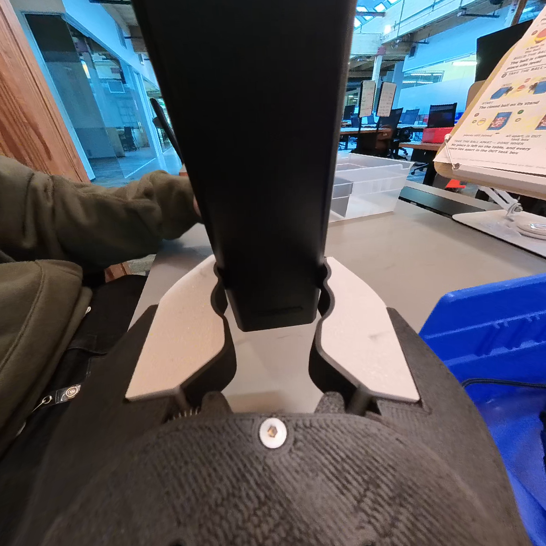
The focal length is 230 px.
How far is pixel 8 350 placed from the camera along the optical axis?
0.598 feet

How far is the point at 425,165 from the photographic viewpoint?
428.7 cm

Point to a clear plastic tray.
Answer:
(372, 189)

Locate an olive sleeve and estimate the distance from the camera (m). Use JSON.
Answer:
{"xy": [88, 212], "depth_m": 0.319}

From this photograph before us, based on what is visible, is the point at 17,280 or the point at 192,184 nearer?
the point at 192,184

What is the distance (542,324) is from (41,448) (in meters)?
0.367

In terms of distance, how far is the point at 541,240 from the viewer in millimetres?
375

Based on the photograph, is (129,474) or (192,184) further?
(192,184)

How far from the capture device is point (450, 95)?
4849 mm

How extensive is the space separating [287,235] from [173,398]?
2.62 inches

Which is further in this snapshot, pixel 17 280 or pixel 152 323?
pixel 17 280

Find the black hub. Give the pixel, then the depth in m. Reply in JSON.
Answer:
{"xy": [251, 133], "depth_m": 0.067}

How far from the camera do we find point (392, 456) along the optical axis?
0.153 feet

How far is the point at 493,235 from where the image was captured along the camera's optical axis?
40.6cm

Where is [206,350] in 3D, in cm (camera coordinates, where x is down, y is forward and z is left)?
(2.5, 7.2, 2.1)

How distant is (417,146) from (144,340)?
2.478m

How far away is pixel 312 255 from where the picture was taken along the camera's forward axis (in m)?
0.102

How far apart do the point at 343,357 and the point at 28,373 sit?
25.9 centimetres

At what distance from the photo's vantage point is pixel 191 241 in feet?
1.390

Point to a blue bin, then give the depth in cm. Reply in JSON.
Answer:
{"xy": [487, 331], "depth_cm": 13.4}

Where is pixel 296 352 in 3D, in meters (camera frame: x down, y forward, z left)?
(0.074, 0.212, -0.022)
